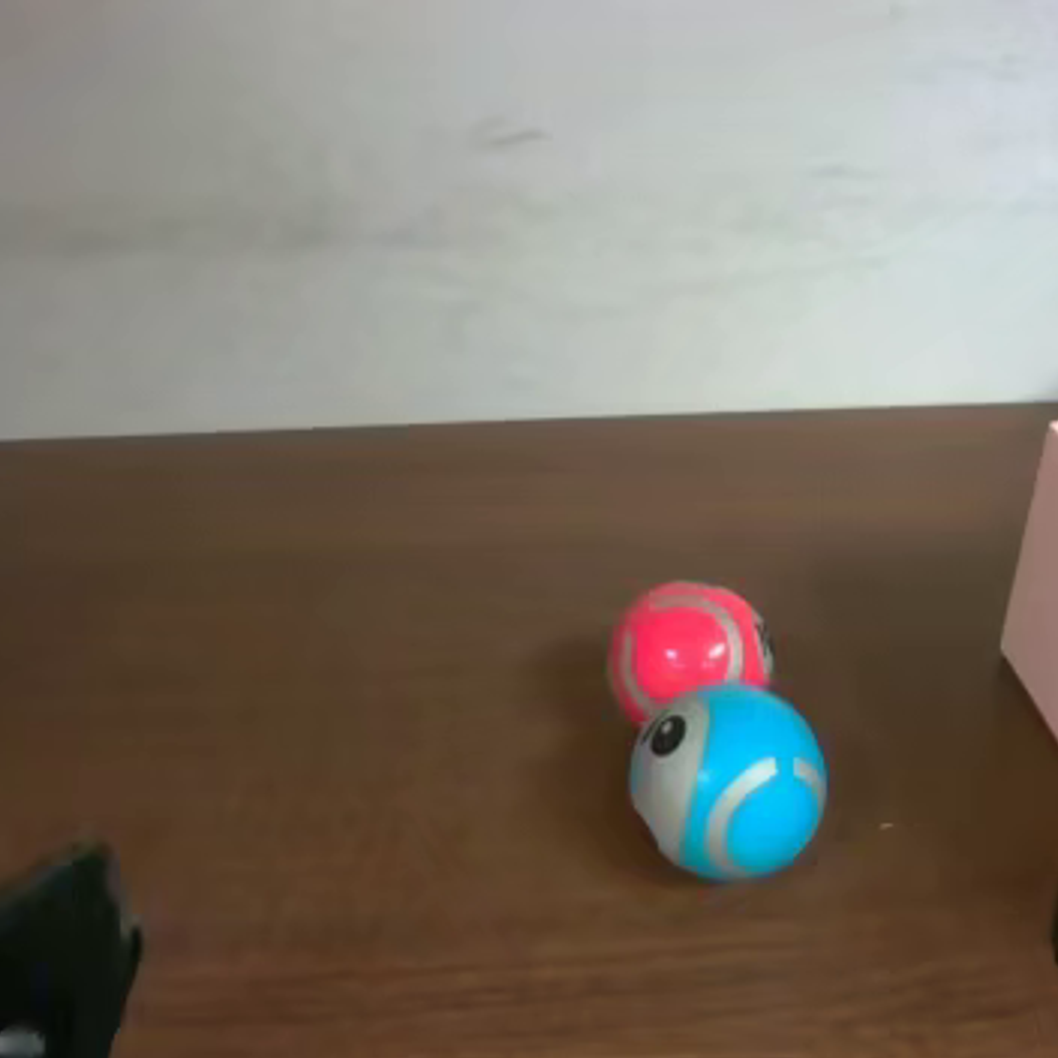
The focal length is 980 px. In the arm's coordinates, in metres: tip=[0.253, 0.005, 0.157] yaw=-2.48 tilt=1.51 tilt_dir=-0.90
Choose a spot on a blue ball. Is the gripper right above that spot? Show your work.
Blue ball: at (725, 770)
Where the gripper would land: below the picture
Gap right in the picture ≈ 0.030 m
Gap up in the picture ≈ 0.141 m
Picture right, in the arm's axes = (cos(yaw), sin(yaw)) = (cos(-2.48), sin(-2.48)) = (-0.789, -0.614)
Picture up, in the arm's axes = (-sin(yaw), cos(yaw)) = (0.614, -0.789)
Move = gap right × picture right + gap up × picture up = 0.030 × (-0.789, -0.614) + 0.141 × (0.614, -0.789) = (0.063, -0.130) m
Target = tip + move = (0.253, 0.005) + (0.063, -0.130) = (0.316, -0.125) m
Length of the move = √(0.063² + (-0.130)²) = 0.144 m
Lined up (within 0.02 m)? 0.144 ≥ 0.02, so no
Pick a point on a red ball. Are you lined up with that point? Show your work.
Red ball: at (692, 632)
Where the gripper would land: below the picture
Gap right in the picture ≈ 0.026 m
Gap up in the picture ≈ 0.206 m
Picture right, in the arm's axes = (cos(yaw), sin(yaw)) = (cos(-2.48), sin(-2.48)) = (-0.789, -0.614)
Picture up, in the arm's axes = (-sin(yaw), cos(yaw)) = (0.614, -0.789)
Move = gap right × picture right + gap up × picture up = 0.026 × (-0.789, -0.614) + 0.206 × (0.614, -0.789) = (0.106, -0.178) m
Target = tip + move = (0.253, 0.005) + (0.106, -0.178) = (0.359, -0.173) m
Length of the move = √(0.106² + (-0.178)²) = 0.207 m
Lined up (within 0.02 m)? 0.207 ≥ 0.02, so no
